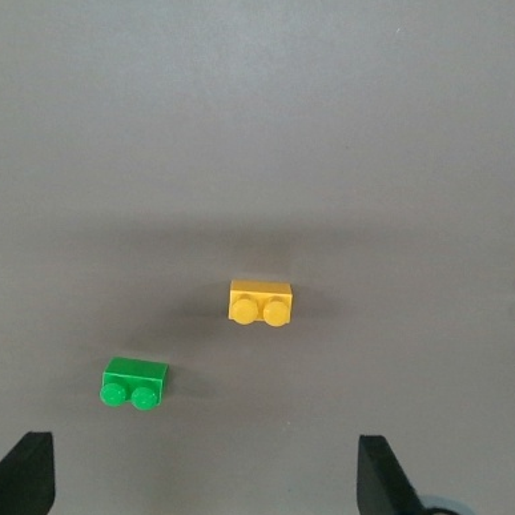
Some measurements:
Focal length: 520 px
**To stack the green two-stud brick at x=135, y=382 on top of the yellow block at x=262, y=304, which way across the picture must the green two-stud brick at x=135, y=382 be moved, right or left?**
right

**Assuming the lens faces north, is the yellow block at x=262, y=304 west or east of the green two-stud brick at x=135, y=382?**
east

